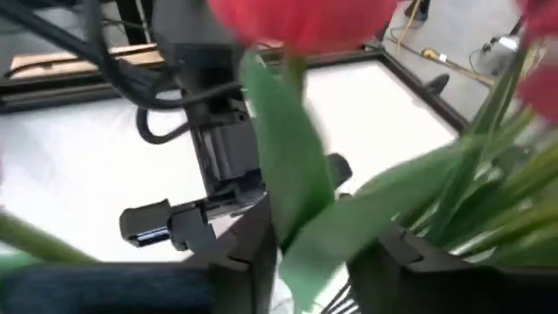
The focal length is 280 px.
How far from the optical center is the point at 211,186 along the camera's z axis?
8.60 inches

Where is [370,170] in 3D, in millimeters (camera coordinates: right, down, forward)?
(133, 19, 430)

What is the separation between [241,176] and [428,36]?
3.372m

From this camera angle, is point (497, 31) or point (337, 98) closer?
point (337, 98)

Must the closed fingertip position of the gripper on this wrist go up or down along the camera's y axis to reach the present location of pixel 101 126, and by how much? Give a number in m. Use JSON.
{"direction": "up", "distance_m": 0.068}

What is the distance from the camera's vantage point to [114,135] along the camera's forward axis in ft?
1.405

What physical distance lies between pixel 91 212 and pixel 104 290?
378 millimetres

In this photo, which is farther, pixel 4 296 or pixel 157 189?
pixel 157 189

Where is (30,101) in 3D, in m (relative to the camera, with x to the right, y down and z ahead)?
(-0.401, -0.090, 0.440)

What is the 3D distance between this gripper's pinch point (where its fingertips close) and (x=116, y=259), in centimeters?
29.8

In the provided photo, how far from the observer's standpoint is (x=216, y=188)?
217 millimetres

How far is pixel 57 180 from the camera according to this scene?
1.205ft

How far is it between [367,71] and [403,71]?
0.076 metres

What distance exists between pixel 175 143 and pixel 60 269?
42.0cm

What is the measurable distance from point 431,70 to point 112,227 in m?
2.784

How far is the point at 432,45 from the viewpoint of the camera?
2779mm

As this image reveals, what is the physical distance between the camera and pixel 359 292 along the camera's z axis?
8.9 centimetres

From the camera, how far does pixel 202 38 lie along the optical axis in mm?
184

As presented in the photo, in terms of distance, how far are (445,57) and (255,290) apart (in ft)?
10.360

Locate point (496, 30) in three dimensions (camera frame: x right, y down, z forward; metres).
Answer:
(2.375, -1.426, 3.095)

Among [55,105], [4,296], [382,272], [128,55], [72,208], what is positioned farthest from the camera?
[128,55]

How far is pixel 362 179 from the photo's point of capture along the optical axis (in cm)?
41.8

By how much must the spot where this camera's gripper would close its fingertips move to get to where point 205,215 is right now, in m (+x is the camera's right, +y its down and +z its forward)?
(-0.069, 0.025, 0.102)

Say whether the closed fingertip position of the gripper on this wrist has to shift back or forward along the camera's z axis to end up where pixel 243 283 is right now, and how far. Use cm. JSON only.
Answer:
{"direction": "back", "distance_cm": 4.8}

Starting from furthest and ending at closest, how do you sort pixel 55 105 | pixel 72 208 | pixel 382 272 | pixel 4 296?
pixel 55 105
pixel 72 208
pixel 382 272
pixel 4 296

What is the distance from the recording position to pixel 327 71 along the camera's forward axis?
0.607 m

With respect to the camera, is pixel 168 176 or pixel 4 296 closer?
pixel 4 296
